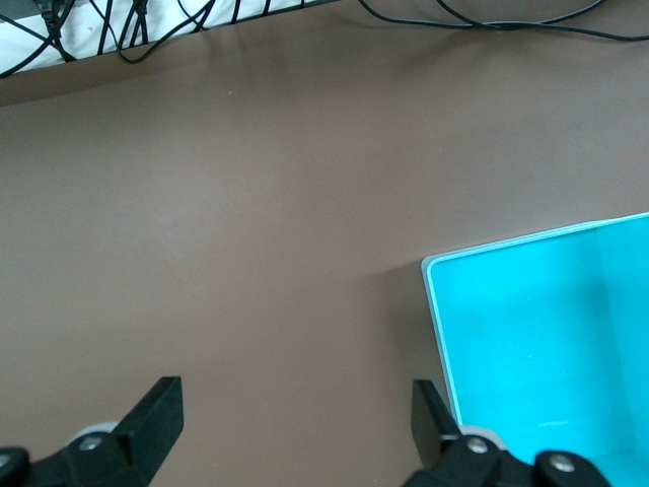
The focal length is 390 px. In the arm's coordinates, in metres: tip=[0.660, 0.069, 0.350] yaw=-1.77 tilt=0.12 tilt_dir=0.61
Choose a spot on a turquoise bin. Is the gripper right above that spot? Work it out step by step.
Turquoise bin: pixel (542, 314)
Going straight down, the gripper lands at: (340, 281)
Error right in the image ≈ 0.258 m
Error up in the image ≈ -0.044 m
Image right, in the arm's axes = (cos(yaw), sin(yaw)) = (cos(-1.77), sin(-1.77)) = (-0.198, -0.980)
Image up, in the arm's axes = (-sin(yaw), cos(yaw)) = (0.980, -0.198)
Move = error right × image right + error up × image up = 0.258 × (-0.198, -0.980) + (-0.044) × (0.980, -0.198) = (-0.094, -0.244) m
New position = tip + move = (0.660, 0.069) + (-0.094, -0.244) = (0.566, -0.175) m
Length of the move = √((-0.094)² + (-0.244)²) = 0.261 m
Lined up (within 0.02 m)? 0.261 ≥ 0.02, so no
